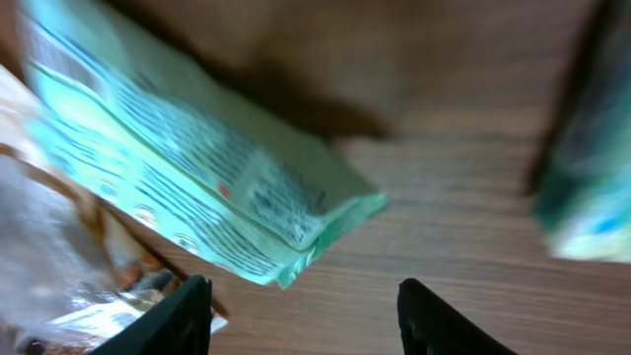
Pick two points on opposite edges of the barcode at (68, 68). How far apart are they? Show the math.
Actual size ≈ 2.8 cm
Edges: (25, 36), (103, 94)
Apparent size = √((103 − 25)² + (94 − 36)²) = 97 px
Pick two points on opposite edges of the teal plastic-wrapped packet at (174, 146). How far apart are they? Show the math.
Actual size ≈ 11.3 cm
Edges: (27, 51), (329, 245)
Apparent size = √((329 − 27)² + (245 − 51)²) = 359 px
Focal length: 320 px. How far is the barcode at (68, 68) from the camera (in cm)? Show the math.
Depth = focal length × actual size ÷ apparent size = 320 × 2.8 ÷ 97 = 9.2 cm
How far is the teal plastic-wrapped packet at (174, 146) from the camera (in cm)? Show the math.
Depth = focal length × actual size ÷ apparent size = 320 × 11.3 ÷ 359 = 10.1 cm
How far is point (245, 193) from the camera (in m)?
0.10
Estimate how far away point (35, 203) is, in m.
0.15
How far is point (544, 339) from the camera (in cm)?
16.0
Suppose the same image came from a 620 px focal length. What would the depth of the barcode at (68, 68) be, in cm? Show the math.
Depth = focal length × actual size ÷ apparent size = 620 × 2.8 ÷ 97 = 17.9 cm
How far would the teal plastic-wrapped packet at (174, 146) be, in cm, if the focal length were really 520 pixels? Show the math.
Depth = focal length × actual size ÷ apparent size = 520 × 11.3 ÷ 359 = 16.4 cm
